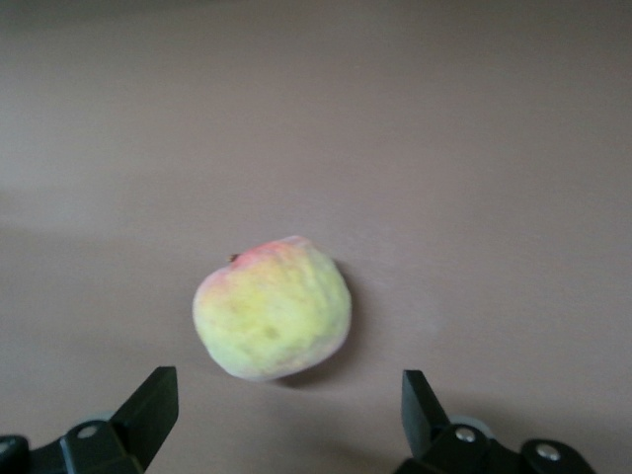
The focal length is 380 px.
Which is nearer to the camera, would you say: the surface at (125, 326) or the surface at (146, 146)?
The surface at (125, 326).
I want to know how far the surface at (391, 33) is from the surface at (613, 336). Use cm. Round it.
About 25 cm.
Measure the surface at (125, 326) to the surface at (266, 71), straight line. Use cm. Round it.
About 22 cm.
What's the camera-distance offset of the surface at (59, 349) beyond the surface at (613, 336) in cm? Round it.
About 9 cm.
How far is the surface at (146, 146) located from the surface at (365, 121) in cm? Round it.
About 18 cm.
Estimate the distance from the camera to the surface at (391, 33). Use cm. Round it.
About 29 cm.
At what distance from the camera does the surface at (365, 121) appear in cm? Round it.
About 27 cm.
